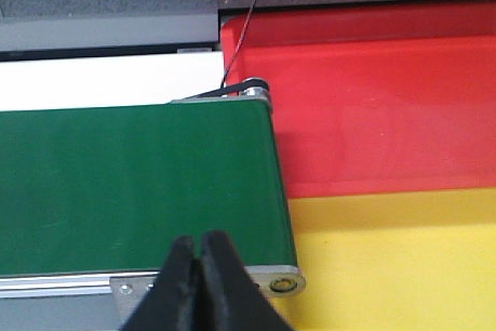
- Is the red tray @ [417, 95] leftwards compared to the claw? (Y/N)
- N
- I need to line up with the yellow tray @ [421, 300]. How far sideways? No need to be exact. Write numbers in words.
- right: fifteen centimetres
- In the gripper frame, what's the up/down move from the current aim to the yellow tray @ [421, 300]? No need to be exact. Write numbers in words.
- down: sixteen centimetres
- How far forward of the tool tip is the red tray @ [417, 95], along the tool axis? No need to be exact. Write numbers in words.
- thirty-nine centimetres
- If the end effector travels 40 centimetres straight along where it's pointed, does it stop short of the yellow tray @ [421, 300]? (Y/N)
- N
